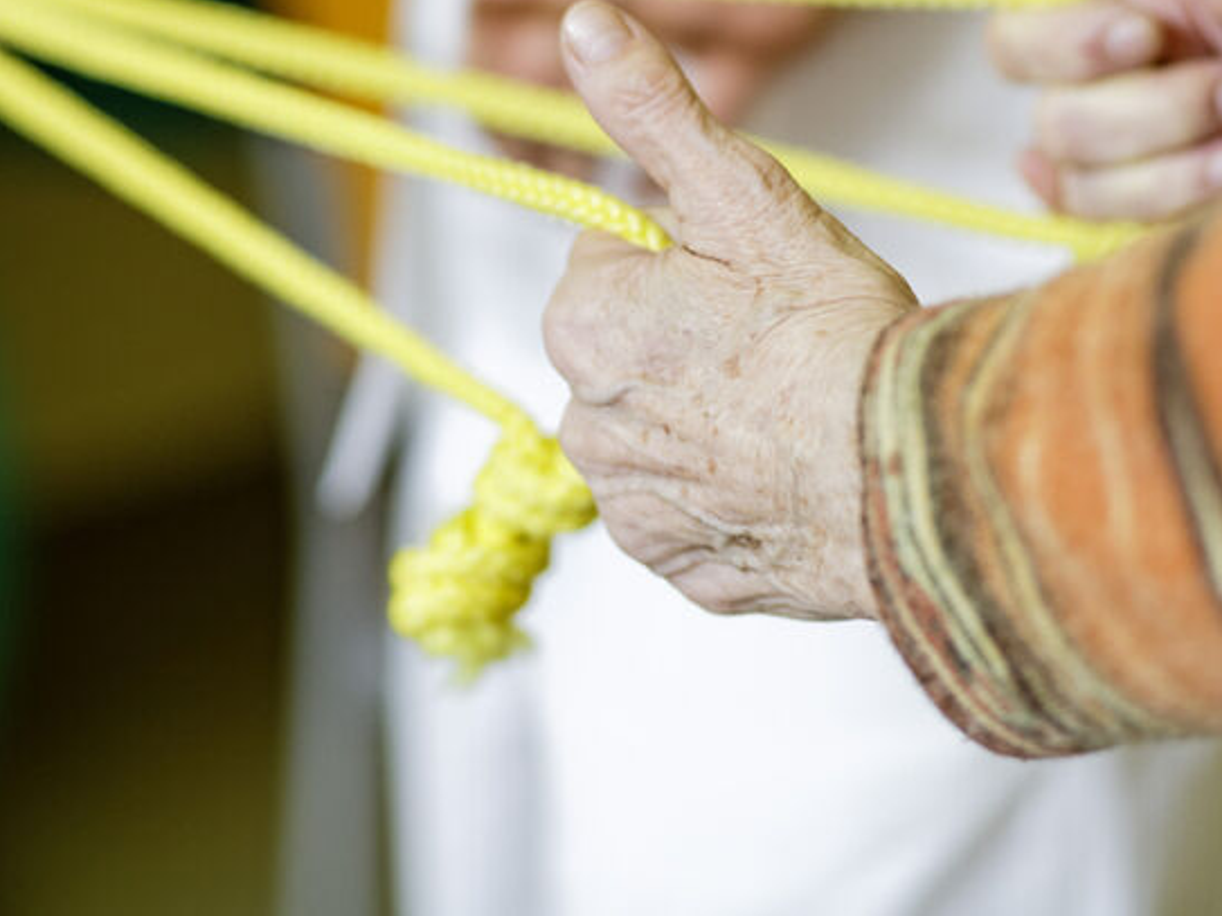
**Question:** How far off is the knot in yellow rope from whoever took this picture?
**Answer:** The depth is 71.9 centimeters.

